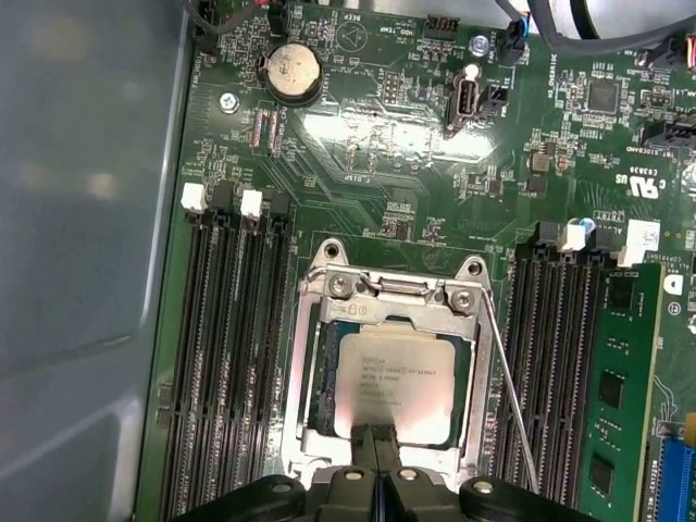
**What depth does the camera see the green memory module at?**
~5.8 inches

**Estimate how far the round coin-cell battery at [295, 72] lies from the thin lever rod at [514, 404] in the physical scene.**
~5.9 inches

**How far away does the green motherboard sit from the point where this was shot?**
~6.6 inches

